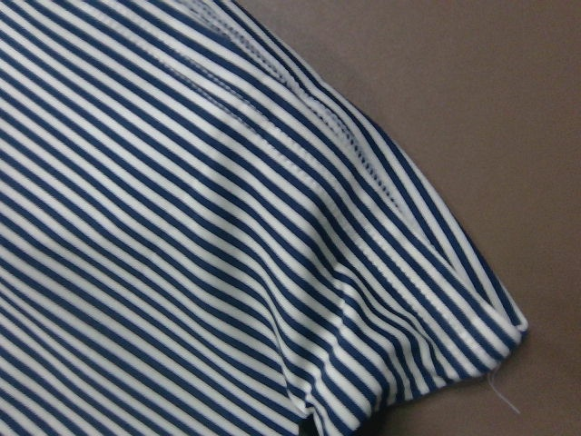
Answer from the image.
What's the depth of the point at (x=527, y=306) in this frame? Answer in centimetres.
15.4 cm.
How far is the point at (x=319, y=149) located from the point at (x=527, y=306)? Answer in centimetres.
9.6 cm.
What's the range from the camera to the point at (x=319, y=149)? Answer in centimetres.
15.1 cm.
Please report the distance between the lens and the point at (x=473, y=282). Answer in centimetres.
15.1 cm.
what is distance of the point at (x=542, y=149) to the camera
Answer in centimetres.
15.8 cm.
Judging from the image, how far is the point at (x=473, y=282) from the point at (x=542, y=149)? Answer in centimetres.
5.8 cm.
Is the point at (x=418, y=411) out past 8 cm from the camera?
Yes.
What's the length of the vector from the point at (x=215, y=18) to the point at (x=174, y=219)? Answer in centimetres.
8.0 cm.
